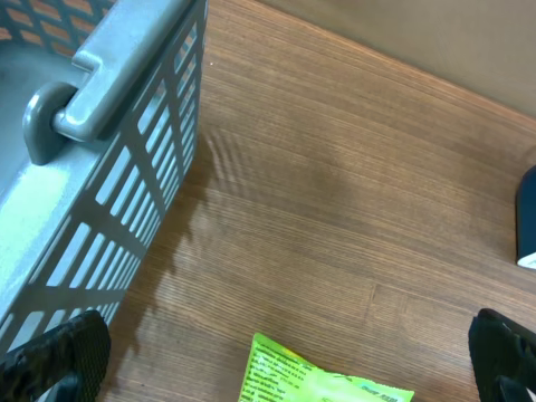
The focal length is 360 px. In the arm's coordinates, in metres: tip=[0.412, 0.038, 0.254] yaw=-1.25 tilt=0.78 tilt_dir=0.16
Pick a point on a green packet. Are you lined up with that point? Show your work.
Green packet: at (281, 379)
Spot straight below the gripper: (244, 321)
Error right in the picture ≈ 0.033 m
Error up in the picture ≈ -0.047 m
Picture right, in the arm's axes = (cos(yaw), sin(yaw)) = (cos(-1.25), sin(-1.25)) = (0.315, -0.949)
Picture up, in the arm's axes = (-sin(yaw), cos(yaw)) = (0.949, 0.315)
Move = error right × picture right + error up × picture up = 0.033 × (0.315, -0.949) + (-0.047) × (0.949, 0.315) = (-0.034, -0.046) m
New position = tip + move = (0.412, 0.038) + (-0.034, -0.046) = (0.378, -0.008) m
Length of the move = √((-0.034)² + (-0.046)²) = 0.057 m
Lined up (within 0.02 m)? 0.057 ≥ 0.02, so no
